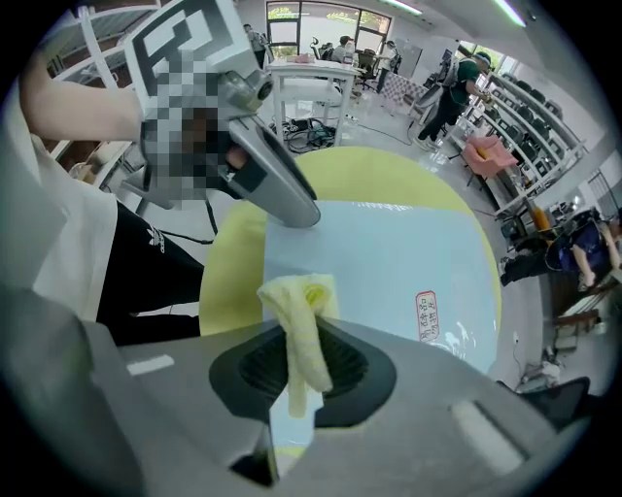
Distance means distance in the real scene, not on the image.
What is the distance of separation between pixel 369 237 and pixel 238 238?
6.42 inches

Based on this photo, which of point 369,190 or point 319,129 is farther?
point 319,129

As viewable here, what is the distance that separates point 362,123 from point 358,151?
2.30 meters

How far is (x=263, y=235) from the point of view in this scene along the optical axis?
0.631ft

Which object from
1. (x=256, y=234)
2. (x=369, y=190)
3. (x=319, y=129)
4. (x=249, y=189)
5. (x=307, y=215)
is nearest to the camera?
(x=249, y=189)

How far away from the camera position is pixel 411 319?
11.3cm

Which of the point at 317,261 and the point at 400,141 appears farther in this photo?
the point at 400,141

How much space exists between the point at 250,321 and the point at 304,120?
186.5 centimetres

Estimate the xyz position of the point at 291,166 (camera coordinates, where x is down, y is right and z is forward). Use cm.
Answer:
(-8.5, -1.7, 14.8)

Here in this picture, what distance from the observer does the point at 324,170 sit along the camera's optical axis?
248mm

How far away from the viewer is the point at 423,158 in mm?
1548

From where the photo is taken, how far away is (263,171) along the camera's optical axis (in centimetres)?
8.7

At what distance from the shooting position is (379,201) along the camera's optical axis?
229mm

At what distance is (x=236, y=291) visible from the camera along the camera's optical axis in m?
0.16

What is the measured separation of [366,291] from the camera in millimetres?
133

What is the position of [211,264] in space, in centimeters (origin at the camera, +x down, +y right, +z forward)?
(2.6, -12.7, 17.4)

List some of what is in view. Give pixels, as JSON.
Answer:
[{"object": "folded yellow cloth", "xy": [301, 319]}]

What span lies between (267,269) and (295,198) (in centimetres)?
6.9
